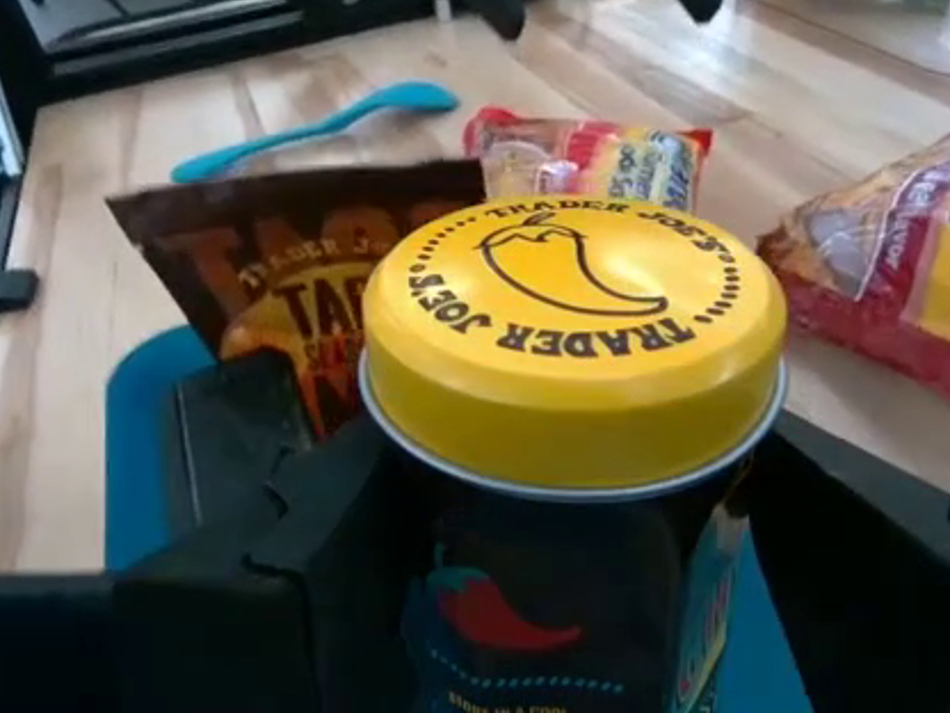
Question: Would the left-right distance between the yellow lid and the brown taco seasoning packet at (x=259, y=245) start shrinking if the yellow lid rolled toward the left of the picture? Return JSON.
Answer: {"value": "yes"}

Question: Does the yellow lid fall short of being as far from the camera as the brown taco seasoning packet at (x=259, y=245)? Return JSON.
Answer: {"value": "yes"}

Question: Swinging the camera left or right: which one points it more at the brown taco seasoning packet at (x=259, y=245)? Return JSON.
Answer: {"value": "left"}

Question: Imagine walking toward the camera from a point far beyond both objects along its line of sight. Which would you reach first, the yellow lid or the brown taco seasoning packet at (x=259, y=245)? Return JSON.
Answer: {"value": "the brown taco seasoning packet"}

